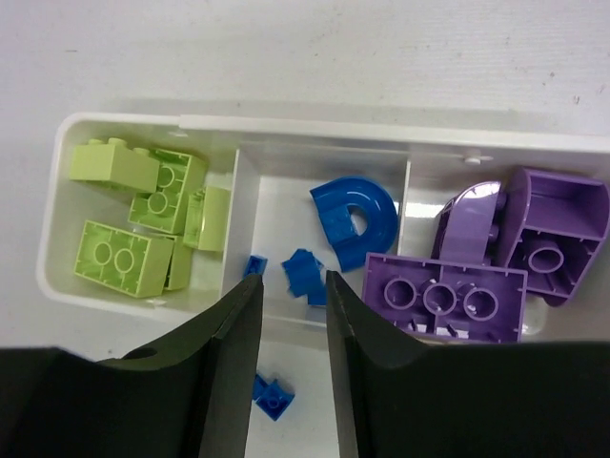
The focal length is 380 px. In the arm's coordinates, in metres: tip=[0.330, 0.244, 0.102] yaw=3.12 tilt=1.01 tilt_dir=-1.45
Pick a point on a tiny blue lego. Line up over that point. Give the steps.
Tiny blue lego: at (270, 396)
Going straight down, the gripper lands at: (326, 279)
Offset right in the image: about -0.033 m
Offset up in the image: about -0.067 m
Image right, in the arm's axes = (cos(yaw), sin(yaw)) = (cos(3.12), sin(3.12)) = (-1.000, 0.022)
Image up, in the arm's axes = (-sin(yaw), cos(yaw)) = (-0.022, -1.000)
Move = offset right * image right + offset up * image up = -0.033 * (-1.000, 0.022) + (-0.067) * (-0.022, -1.000) = (0.034, 0.066) m
Target = tip + move = (0.330, 0.244) + (0.034, 0.066) = (0.364, 0.310) m
Length of the move = sqrt(0.034^2 + 0.066^2) = 0.074 m
Lined up already (within 0.02 m)? 0.074 >= 0.02, so no
